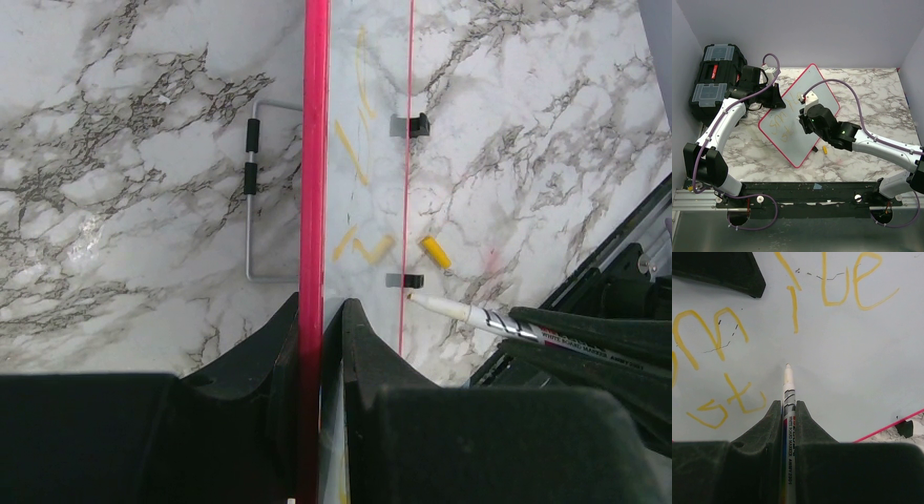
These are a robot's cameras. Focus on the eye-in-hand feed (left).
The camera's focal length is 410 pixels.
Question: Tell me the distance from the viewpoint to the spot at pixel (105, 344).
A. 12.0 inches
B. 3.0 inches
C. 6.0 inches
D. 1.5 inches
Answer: A.

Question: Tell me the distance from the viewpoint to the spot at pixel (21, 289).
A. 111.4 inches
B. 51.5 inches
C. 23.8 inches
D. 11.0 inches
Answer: D.

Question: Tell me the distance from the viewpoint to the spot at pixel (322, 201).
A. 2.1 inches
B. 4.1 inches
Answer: B.

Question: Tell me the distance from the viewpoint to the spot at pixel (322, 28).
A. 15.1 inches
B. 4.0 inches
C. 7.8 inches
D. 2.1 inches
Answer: B.

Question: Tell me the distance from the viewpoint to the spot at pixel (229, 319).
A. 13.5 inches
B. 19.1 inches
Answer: A.

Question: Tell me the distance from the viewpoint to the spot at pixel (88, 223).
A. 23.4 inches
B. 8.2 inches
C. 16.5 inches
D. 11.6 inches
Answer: D.

